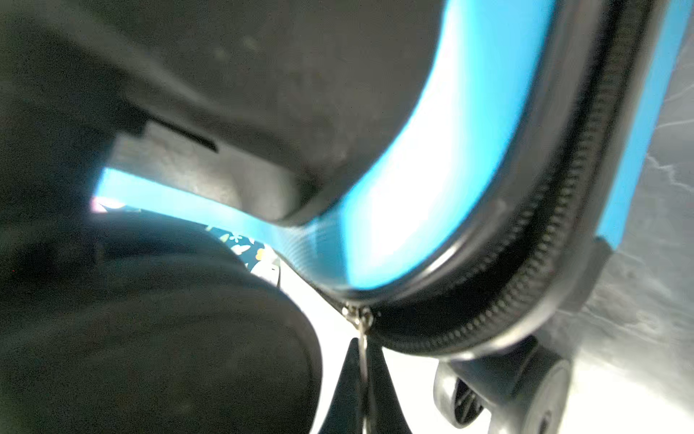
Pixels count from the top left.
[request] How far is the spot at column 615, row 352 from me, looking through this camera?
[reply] 114mm
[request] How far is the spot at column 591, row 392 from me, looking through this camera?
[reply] 117mm
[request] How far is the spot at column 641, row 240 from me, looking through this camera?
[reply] 115mm
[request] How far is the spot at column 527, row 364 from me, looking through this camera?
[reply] 114mm
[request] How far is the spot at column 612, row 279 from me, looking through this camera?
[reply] 120mm
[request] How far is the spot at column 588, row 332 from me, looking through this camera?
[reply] 123mm
